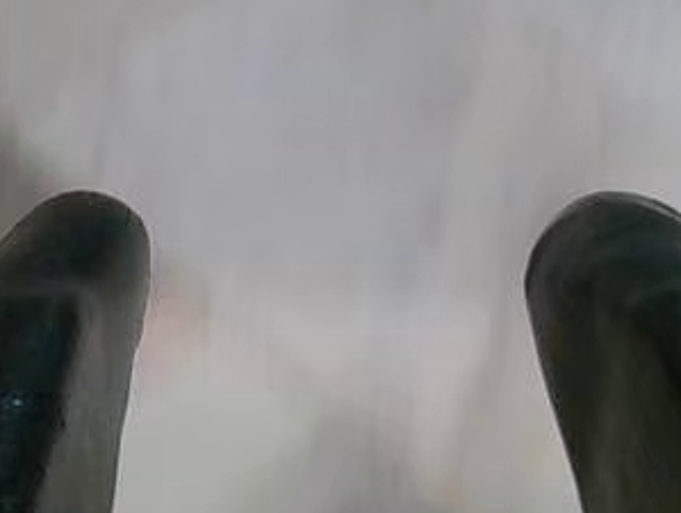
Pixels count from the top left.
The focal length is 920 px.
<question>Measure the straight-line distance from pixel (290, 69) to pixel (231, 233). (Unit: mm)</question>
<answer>It comes to 143 millimetres.</answer>
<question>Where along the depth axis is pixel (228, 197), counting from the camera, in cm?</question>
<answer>Pixel (228, 197) sits about 64.4 centimetres away.</answer>
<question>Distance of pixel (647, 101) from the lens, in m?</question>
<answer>I'd estimate 0.692 metres.</answer>
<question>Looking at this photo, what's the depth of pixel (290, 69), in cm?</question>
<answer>Depth: 69.3 centimetres.</answer>
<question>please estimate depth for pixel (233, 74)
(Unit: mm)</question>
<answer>682 millimetres.</answer>
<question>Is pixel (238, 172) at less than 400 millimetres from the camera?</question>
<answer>no</answer>
